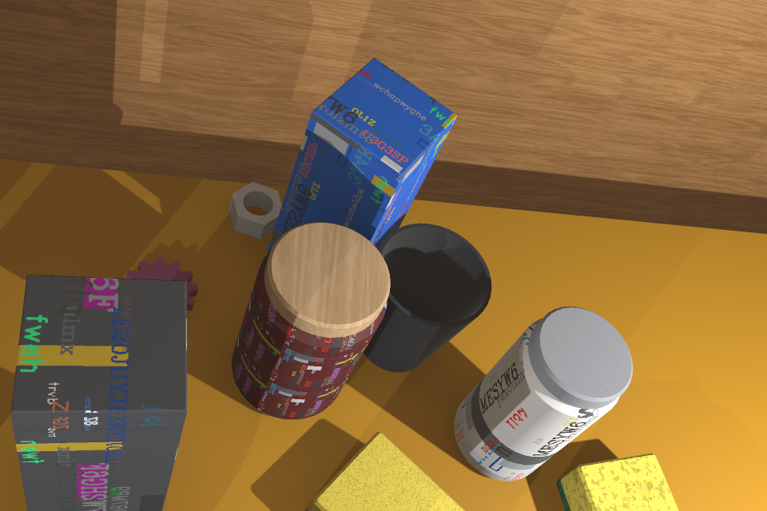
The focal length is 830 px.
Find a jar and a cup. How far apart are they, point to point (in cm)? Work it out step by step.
Jar: at (543, 393), depth ≈ 52.0 cm
Cup: at (430, 291), depth ≈ 65.3 cm
Difference in the image plane ≈ 8.6 cm
Depth difference = 65.3 - 52.0 = 13.3 cm
Total distance = √(difference in the image plane² + depth difference²) = √(8.6² + 13.3²) = 15.8 cm
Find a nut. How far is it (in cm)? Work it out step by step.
Location: (258, 200)
Edge pixels: (246, 233), (261, 185)
Span in pixels = √((261 - 246)² + (233 - 185)²) = 50 px
Actual span ≈ 4.2 cm
Distance from the camera = focal length · actual span / span in pixels = 830 · 4.2 / 50 = 69.7 cm
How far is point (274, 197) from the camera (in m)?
0.681
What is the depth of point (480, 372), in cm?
66.9
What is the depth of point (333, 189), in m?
0.544
